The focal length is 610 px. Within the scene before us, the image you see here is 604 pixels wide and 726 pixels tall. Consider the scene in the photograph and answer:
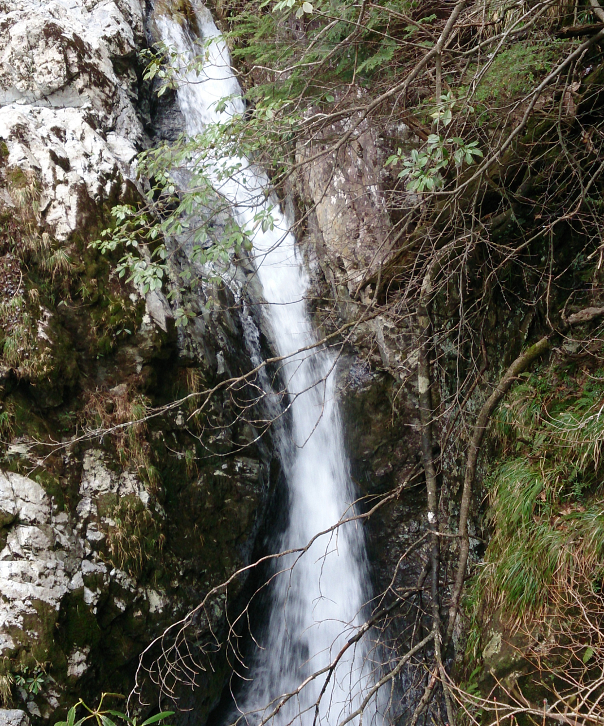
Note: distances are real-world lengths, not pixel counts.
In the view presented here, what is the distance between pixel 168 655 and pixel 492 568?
2081 millimetres

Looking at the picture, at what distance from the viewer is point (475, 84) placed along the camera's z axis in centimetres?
287

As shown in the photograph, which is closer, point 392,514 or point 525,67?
point 525,67

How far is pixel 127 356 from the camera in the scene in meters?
4.23

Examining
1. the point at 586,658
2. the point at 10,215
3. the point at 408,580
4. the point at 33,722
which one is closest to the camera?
the point at 586,658

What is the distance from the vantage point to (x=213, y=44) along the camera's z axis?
7.85 m

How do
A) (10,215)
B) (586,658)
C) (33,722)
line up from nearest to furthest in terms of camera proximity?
(586,658), (33,722), (10,215)

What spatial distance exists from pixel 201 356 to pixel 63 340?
1020 millimetres

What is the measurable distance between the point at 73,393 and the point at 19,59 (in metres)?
2.82

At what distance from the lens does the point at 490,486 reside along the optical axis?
161 inches

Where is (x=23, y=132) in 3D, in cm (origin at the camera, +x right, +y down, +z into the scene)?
(-202, -167, 424)

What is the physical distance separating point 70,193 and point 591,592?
12.8 ft

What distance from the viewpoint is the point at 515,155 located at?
385cm

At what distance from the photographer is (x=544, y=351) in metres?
3.97

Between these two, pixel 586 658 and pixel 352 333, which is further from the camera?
pixel 352 333

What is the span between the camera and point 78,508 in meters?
3.83

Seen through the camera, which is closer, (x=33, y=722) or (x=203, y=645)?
(x=33, y=722)

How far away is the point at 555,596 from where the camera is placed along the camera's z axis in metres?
3.15

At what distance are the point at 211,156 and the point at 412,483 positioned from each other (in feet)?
9.98

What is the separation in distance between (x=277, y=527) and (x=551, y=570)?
8.47 ft

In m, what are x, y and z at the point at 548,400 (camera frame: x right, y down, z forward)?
(1.50, 0.22, 3.84)

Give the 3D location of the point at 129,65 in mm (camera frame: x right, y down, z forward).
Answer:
(-1644, -2825, 5550)

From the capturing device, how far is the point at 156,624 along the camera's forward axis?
13.0 feet
